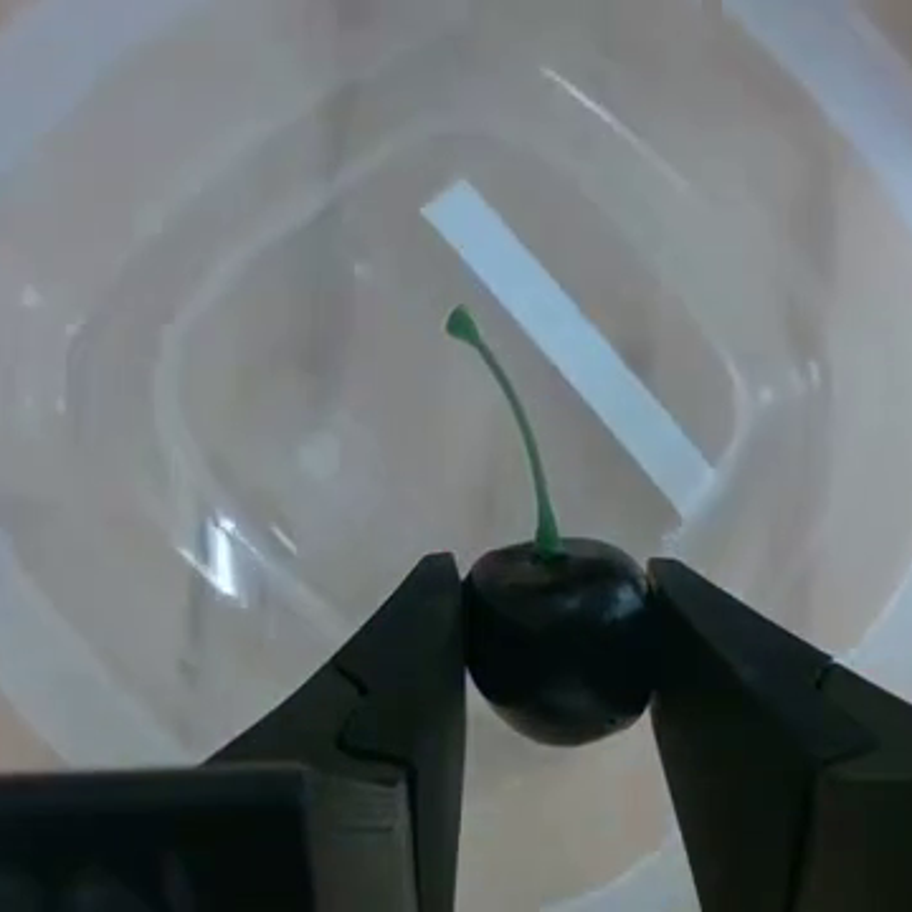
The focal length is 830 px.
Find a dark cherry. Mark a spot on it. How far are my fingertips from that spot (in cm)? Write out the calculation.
Where the fingertips would meet: pixel (575, 592), depth ≈ 10.9 cm
Dark cherry: pixel (558, 611), depth ≈ 9.4 cm
Ahead = object depth - fingertip depth = 9.4 - 10.9 = -1.5 cm
Right of the fingertips ≈ -0.3 cm
Down from the fingertips ≈ 0.0 cm
Straight-line distance = √(ahead² + right² + down²) = √((-1.5)² + (-0.3)² + 0.0²) = 1.5 cm
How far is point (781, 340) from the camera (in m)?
0.188
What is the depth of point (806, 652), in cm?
7.9
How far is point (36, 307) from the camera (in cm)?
16.3
